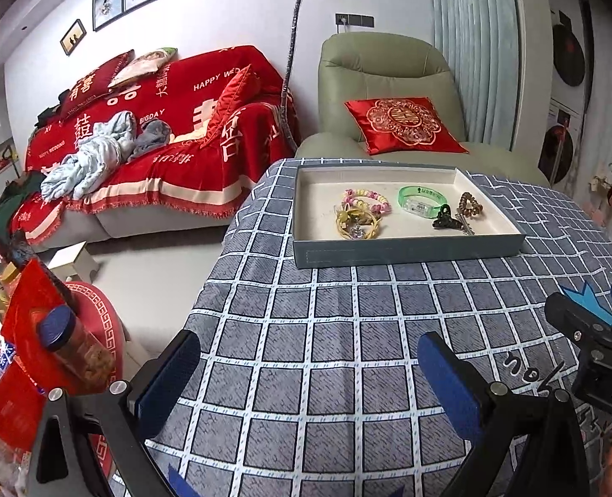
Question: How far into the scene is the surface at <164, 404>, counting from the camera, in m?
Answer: 0.069

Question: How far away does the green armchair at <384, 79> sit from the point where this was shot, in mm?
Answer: 1047

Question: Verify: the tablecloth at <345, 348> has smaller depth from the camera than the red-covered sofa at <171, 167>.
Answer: Yes

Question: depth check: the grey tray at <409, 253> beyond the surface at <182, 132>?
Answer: No

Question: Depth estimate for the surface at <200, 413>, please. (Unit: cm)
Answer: 15.1

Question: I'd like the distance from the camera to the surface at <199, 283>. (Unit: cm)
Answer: 103.1

